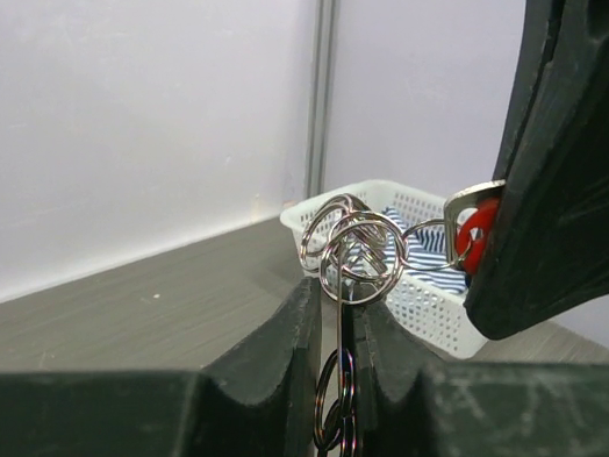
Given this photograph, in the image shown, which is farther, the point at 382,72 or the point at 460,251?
the point at 382,72

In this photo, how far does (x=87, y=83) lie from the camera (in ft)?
2.253

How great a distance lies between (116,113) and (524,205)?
2.348 feet

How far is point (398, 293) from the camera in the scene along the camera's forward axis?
0.615 metres

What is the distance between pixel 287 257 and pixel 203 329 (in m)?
0.218

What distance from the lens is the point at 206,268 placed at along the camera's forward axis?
30.54 inches

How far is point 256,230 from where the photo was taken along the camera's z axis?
900 mm

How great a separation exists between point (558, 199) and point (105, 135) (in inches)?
28.32

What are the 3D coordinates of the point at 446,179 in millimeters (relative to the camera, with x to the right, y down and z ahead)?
(236, -80, 815)

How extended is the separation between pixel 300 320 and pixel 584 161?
0.218ft

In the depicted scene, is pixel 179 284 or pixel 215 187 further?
pixel 215 187

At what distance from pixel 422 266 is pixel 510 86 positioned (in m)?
0.289

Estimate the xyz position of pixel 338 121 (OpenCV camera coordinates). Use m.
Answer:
(0.067, -0.203, 0.958)

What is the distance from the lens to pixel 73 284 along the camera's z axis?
2.357ft

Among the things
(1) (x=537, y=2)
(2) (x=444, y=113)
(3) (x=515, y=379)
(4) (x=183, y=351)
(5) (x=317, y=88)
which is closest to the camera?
(3) (x=515, y=379)

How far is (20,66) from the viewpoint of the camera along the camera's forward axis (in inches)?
24.80

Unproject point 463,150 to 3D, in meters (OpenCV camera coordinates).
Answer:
(0.253, -0.123, 0.781)

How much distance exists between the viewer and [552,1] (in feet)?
0.304

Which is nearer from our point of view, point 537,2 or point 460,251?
point 537,2

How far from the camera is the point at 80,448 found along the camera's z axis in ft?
0.105

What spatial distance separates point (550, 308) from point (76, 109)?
70.0cm

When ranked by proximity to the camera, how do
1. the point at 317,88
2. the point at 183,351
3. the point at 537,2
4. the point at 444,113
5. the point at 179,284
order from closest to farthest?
1. the point at 537,2
2. the point at 183,351
3. the point at 179,284
4. the point at 444,113
5. the point at 317,88

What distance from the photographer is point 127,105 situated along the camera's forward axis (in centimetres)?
73.3
